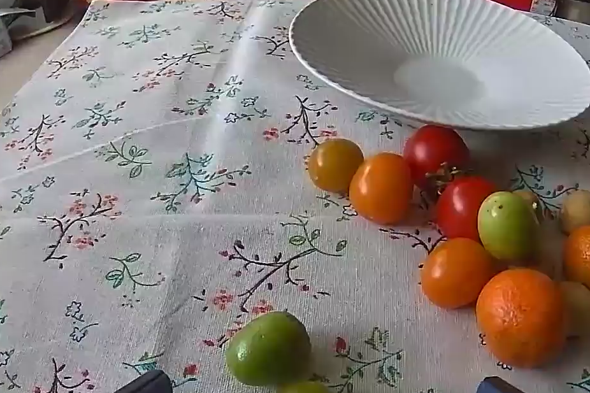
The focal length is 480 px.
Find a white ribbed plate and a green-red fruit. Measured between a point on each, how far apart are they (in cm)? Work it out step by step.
White ribbed plate: pixel (339, 35), depth ≈ 31.0 cm
Green-red fruit: pixel (508, 225), depth ≈ 18.7 cm
Gap across the image ≈ 16.2 cm
Depth gap = 31.0 - 18.7 = 12.3 cm
Total distance = sqrt(gap across the image^2 + depth gap^2) = sqrt(16.2^2 + 12.3^2) = 20.3 cm
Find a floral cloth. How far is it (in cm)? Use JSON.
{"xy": [115, 214], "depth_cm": 24.9}
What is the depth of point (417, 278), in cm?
22.6
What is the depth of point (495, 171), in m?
0.267
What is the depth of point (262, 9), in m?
0.390
